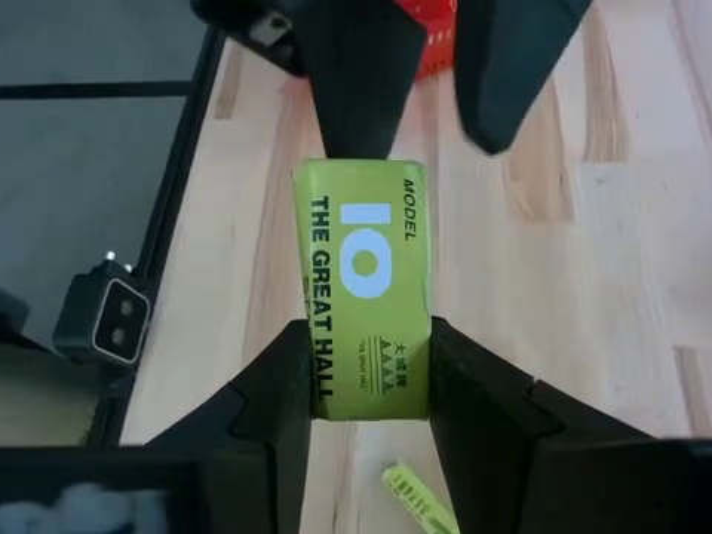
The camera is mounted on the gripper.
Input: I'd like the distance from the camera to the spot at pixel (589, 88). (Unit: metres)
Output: 0.368 metres
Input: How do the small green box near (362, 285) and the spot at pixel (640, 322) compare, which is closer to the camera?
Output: the small green box near (362, 285)
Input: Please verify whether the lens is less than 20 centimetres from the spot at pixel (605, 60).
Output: no
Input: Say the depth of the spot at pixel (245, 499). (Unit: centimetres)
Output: 4.6 centimetres
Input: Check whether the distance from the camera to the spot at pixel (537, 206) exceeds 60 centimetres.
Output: no
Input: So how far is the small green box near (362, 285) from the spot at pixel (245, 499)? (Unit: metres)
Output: 0.052 metres
